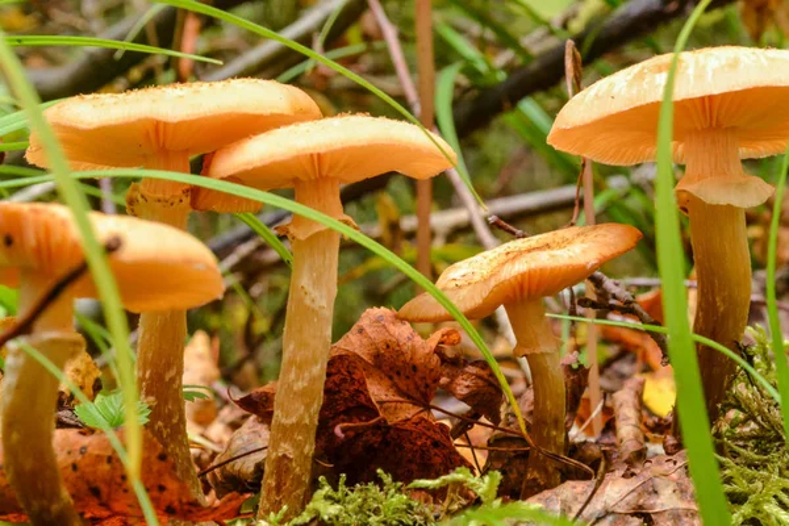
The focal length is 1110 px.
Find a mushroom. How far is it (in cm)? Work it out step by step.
Pixel: (168, 201)
Edges: (172, 87), (192, 493)
Size in the image = sqrt((192 - 172)^2 + (493 - 87)^2) = 406 px
Physical size ≈ 10.4 cm
Distance from the camera = focal length * physical size / size in the image = 1110 * 10.4 / 406 = 28.4 cm
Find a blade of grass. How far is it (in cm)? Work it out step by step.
Pixel: (324, 221)
Edges: (0, 182), (521, 414)
Size in the image = sqrt((521 - 0)^2 + (414 - 182)^2) = 570 px
Physical size ≈ 12.0 cm
Distance from the camera = focal length * physical size / size in the image = 1110 * 12.0 / 570 = 23.4 cm
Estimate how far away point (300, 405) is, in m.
0.28
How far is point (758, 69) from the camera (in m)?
0.26
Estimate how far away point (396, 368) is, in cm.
30.3
